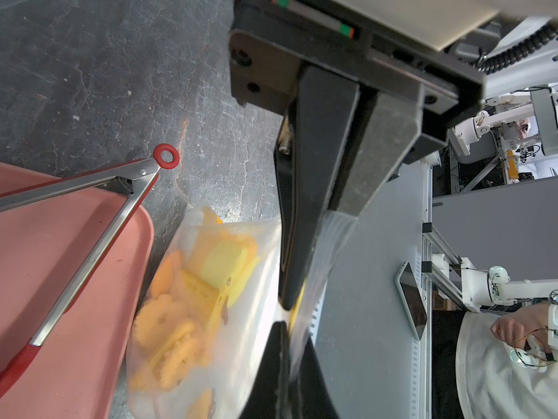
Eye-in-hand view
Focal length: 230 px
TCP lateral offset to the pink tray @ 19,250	Left: 19.5 centimetres.
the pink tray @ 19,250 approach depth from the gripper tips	7.4 centimetres.
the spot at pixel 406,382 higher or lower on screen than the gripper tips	Lower.
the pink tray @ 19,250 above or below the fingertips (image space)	Above.
